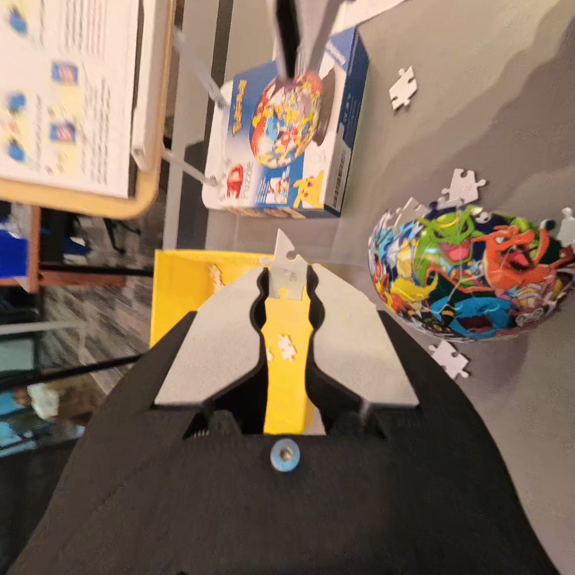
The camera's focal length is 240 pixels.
Estimate the real-world distance between the grey table at pixel [466, 93] and the half-built puzzle ball at pixel [466, 274]. Answer in a sentence.
Going straight from the grey table at pixel [466, 93] to the half-built puzzle ball at pixel [466, 274] covers 22.6 cm.
Looking at this photo, what's the depth of the grey table at pixel [466, 93]? Answer in a sentence.
The grey table at pixel [466, 93] sits 23.8 cm from the camera.
pixel [129, 242] vs the half-built puzzle ball at pixel [466, 274], which is further away
Answer in a sentence.
Of the two, pixel [129, 242] and the half-built puzzle ball at pixel [466, 274], the farther is pixel [129, 242].
Would you say pixel [442, 131] or pixel [302, 51] is farther from the camera? Answer in a sentence.
Out of pixel [442, 131] and pixel [302, 51], the one further from the camera is pixel [442, 131].
